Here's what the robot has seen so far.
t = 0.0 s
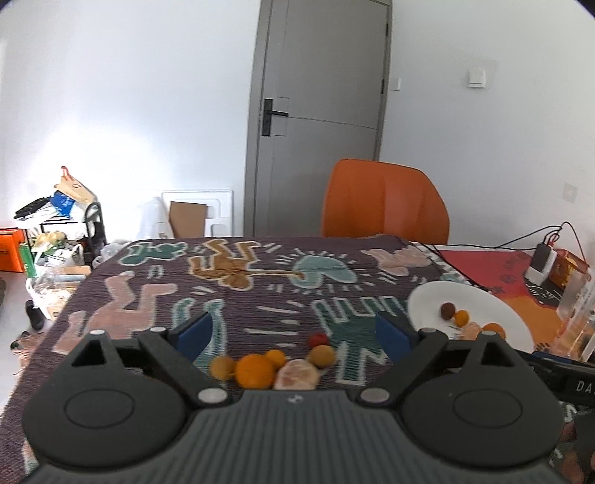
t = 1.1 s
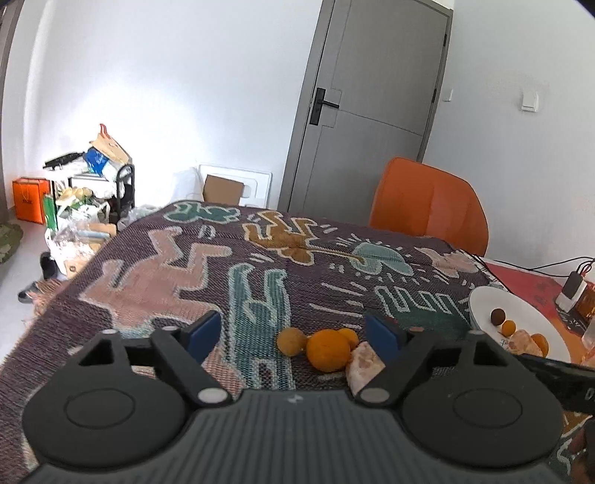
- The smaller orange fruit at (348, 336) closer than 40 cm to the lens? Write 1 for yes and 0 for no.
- 1
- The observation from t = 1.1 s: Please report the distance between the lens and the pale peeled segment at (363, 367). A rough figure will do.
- 22 cm.
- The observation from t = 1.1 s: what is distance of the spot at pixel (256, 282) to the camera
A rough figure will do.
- 32 cm.
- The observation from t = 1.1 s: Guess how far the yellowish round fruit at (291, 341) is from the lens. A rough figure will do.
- 23 cm.
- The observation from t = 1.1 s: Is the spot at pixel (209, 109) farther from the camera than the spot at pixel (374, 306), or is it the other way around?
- The spot at pixel (209, 109).
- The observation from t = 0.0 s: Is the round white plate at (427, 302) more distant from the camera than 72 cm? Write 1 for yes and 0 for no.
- 0
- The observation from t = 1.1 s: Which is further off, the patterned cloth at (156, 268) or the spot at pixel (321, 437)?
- The patterned cloth at (156, 268).
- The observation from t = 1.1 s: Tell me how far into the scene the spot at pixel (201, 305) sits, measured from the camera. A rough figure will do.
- 26 cm.
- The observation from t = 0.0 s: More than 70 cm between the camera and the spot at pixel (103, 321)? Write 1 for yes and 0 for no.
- 0
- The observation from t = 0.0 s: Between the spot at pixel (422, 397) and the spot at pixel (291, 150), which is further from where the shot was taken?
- The spot at pixel (291, 150).
